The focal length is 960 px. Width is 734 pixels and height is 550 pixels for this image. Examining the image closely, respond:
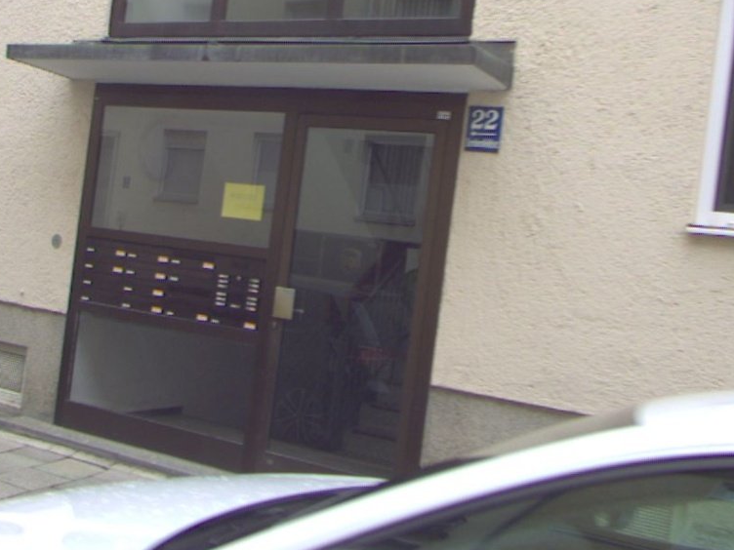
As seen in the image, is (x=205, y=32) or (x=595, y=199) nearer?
(x=595, y=199)

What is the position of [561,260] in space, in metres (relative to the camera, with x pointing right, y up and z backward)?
(1.02, 0.07, -5.25)

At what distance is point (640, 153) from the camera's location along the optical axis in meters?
5.12

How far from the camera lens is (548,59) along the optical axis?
5.33 metres

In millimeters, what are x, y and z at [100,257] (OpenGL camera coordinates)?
(-1855, 117, -6539)

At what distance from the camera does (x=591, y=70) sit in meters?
5.24

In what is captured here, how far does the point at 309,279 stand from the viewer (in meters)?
9.14

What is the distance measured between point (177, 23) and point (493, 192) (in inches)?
99.8

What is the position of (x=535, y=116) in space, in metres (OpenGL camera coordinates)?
(0.90, 0.83, -5.34)

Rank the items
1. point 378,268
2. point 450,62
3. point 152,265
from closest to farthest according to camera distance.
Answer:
point 450,62 < point 152,265 < point 378,268

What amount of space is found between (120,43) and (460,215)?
277 cm

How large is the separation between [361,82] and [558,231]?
140 centimetres

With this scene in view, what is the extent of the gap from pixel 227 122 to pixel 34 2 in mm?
1667

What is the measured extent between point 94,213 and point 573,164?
3336 mm

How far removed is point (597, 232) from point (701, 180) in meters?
0.55

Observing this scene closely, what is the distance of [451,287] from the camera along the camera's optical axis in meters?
5.48

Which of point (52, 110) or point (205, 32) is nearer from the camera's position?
point (205, 32)

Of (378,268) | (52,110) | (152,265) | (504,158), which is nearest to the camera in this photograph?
(504,158)

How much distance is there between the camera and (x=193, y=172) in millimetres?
7790

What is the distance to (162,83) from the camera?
6433 millimetres

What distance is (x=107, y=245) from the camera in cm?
652

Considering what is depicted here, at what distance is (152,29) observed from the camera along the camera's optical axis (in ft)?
21.3

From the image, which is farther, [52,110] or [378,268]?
[378,268]
